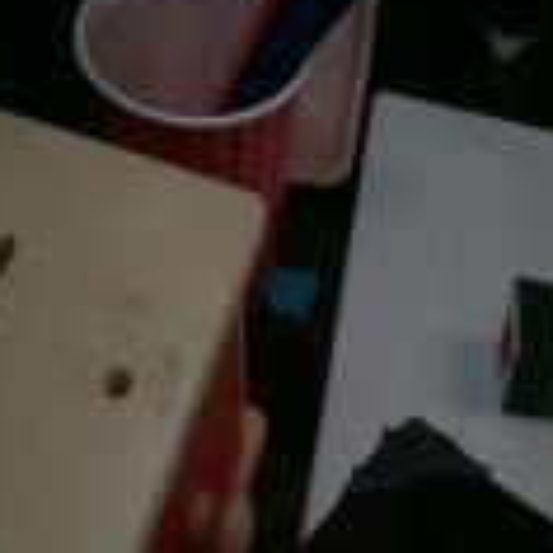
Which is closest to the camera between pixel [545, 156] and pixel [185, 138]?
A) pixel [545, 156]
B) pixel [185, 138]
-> B
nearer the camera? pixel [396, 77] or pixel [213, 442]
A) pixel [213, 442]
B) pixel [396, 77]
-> A
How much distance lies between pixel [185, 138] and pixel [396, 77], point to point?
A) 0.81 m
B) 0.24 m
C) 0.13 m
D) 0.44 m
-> B
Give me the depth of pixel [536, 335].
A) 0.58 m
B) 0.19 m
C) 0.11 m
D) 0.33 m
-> D
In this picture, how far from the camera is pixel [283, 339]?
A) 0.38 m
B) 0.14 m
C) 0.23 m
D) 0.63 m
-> A
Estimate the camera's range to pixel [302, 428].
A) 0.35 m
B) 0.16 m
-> A
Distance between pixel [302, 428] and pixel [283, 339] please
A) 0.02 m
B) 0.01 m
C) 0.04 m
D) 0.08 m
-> C
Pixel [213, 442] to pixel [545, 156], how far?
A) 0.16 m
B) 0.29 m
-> B
